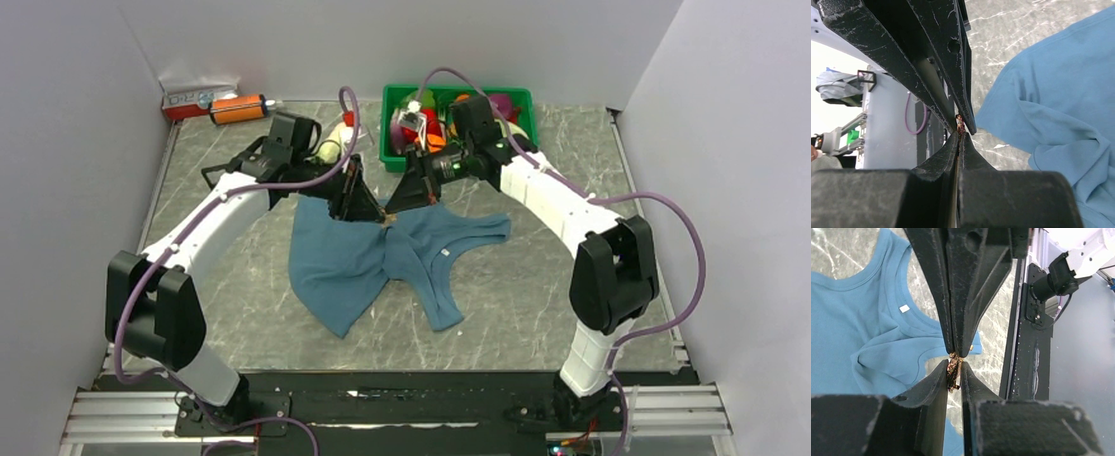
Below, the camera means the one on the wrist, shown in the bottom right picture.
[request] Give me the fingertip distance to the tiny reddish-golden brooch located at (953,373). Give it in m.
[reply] 0.018 meters
